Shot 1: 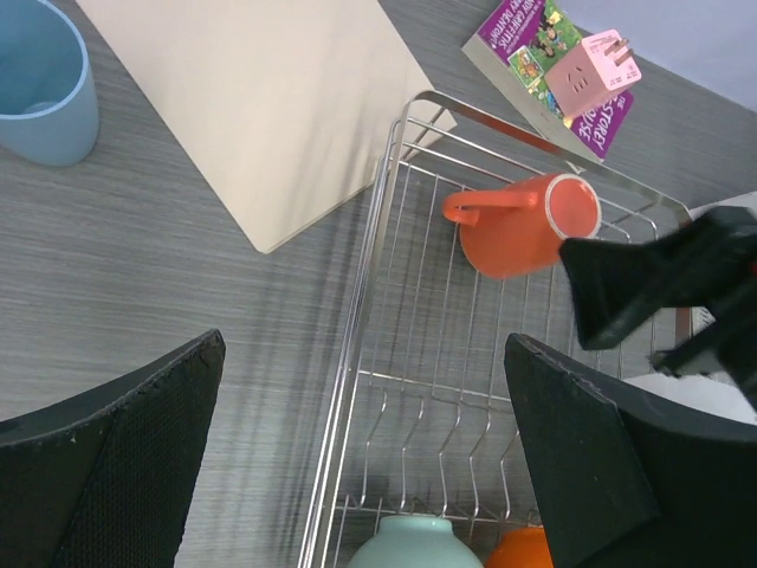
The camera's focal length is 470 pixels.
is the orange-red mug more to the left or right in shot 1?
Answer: right
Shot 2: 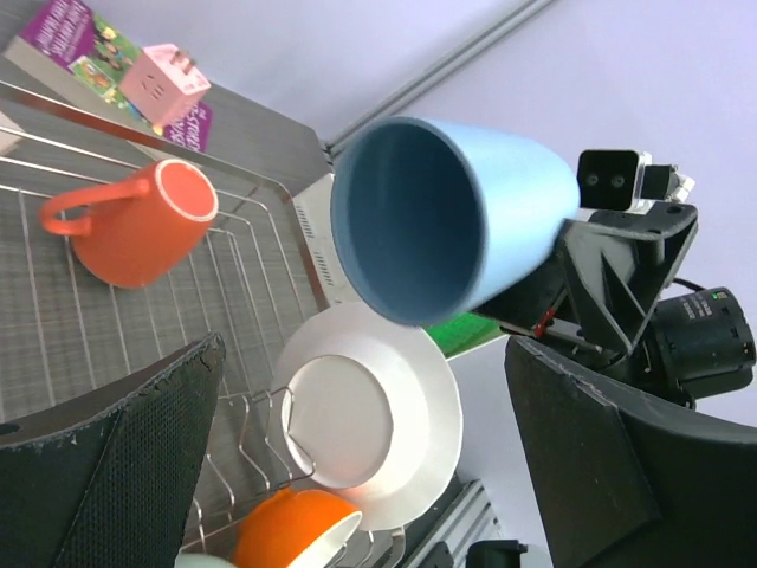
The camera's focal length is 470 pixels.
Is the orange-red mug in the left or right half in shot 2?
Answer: left
